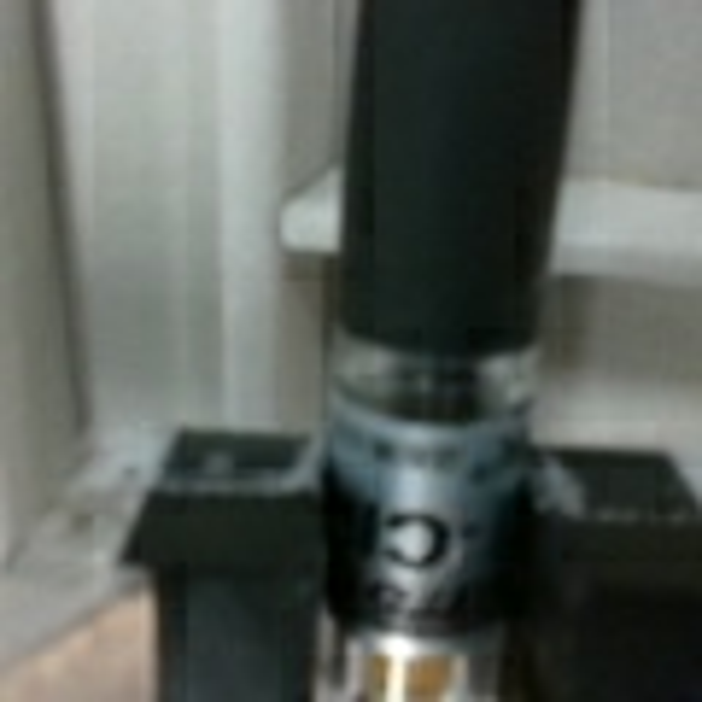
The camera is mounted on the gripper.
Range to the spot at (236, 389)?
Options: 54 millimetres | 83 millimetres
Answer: 83 millimetres
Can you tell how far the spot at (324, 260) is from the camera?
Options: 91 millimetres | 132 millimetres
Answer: 91 millimetres
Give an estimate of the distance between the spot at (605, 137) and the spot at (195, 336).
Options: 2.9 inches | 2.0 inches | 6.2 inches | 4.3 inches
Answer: 2.0 inches
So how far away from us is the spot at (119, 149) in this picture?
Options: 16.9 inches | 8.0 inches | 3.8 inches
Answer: 3.8 inches
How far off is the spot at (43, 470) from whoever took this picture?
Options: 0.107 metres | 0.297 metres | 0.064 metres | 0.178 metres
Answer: 0.107 metres
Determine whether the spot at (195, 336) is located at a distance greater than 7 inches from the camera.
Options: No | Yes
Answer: No
